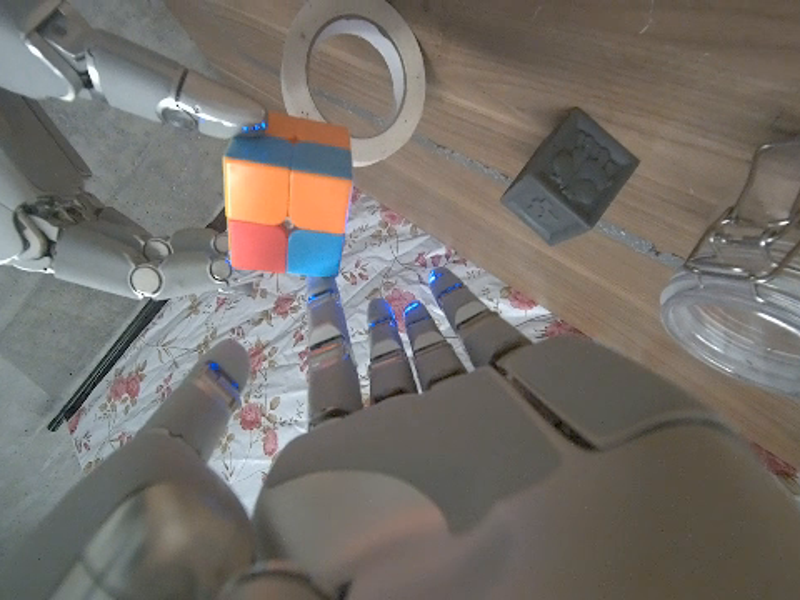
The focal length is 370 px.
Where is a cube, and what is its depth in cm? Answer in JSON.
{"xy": [287, 167], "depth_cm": 14.2}
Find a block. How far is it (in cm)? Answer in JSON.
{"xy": [315, 249], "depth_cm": 16.2}
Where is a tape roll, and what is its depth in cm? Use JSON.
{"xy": [390, 40], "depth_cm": 29.0}
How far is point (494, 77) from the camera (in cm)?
27.3
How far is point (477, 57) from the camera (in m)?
0.27
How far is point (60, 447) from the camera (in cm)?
101.0
